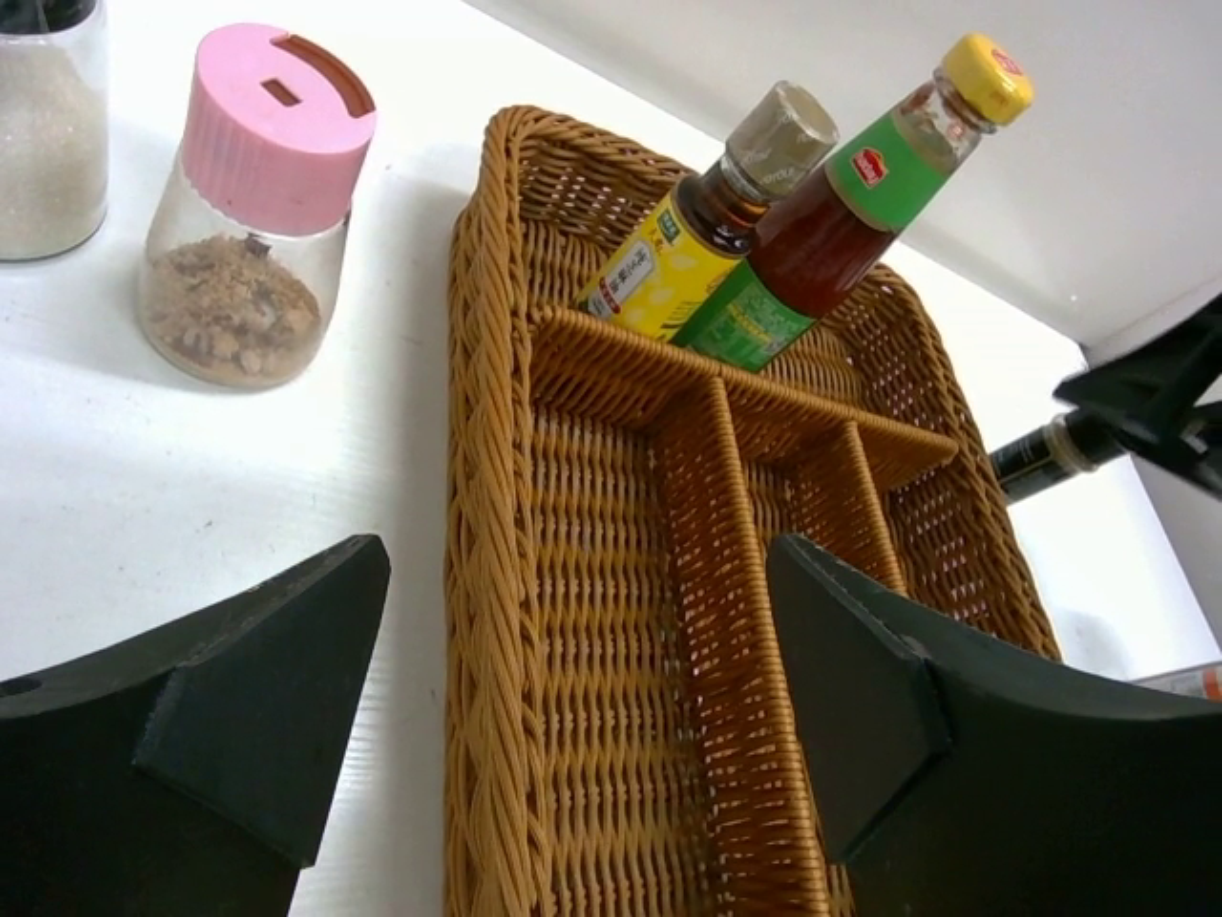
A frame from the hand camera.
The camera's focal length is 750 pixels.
how long the pink-capped jar is, in cm? A rough figure will do. Tell me briefly.
Answer:
Maybe 11 cm.
Depth comparison between the wicker tray and the pink-capped jar: which is farther? Answer in a sentence.
Answer:
It's the wicker tray.
